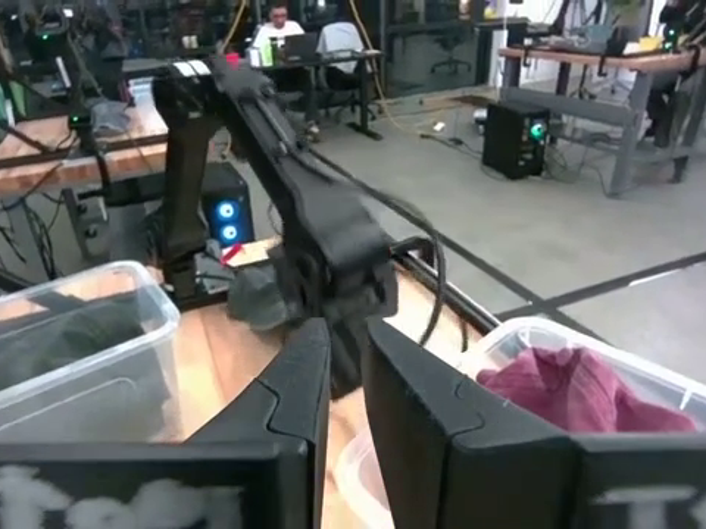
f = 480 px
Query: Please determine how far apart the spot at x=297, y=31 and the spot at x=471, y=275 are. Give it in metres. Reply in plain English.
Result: A string stretched from the spot at x=297, y=31 to the spot at x=471, y=275 would measure 3.220 metres.
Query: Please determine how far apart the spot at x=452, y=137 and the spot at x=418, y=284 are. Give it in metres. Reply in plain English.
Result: A string stretched from the spot at x=452, y=137 to the spot at x=418, y=284 would measure 4.024 metres.
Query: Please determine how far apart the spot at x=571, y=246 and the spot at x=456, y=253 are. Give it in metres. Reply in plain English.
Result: A string stretched from the spot at x=571, y=246 to the spot at x=456, y=253 would measure 0.620 metres.
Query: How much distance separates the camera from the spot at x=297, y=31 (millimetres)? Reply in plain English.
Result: The depth of the spot at x=297, y=31 is 4479 millimetres.
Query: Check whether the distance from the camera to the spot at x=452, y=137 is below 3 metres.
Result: Nope.
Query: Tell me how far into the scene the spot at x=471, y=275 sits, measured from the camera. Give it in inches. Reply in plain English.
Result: The estimated depth of the spot at x=471, y=275 from the camera is 98.2 inches.
